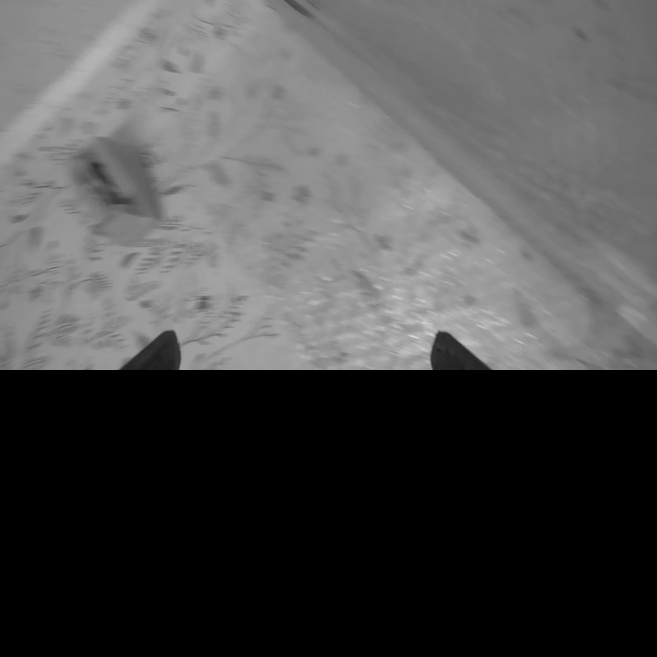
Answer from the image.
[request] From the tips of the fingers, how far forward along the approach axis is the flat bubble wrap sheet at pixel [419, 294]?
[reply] Estimated 8.4 cm.
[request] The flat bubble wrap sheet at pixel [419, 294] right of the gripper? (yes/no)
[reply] yes
